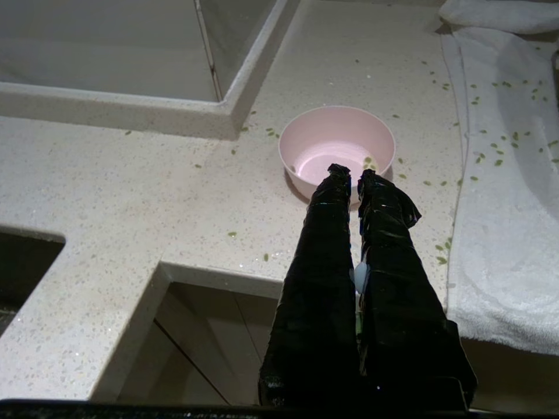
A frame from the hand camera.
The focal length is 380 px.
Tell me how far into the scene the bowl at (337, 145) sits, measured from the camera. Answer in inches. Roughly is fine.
18 in
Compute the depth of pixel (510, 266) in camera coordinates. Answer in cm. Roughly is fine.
34 cm
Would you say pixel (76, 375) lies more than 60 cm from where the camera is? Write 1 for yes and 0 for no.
0
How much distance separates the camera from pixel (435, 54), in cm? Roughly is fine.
57 cm
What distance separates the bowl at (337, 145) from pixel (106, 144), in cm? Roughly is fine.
28 cm
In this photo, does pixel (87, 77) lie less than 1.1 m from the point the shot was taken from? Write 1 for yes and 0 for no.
1
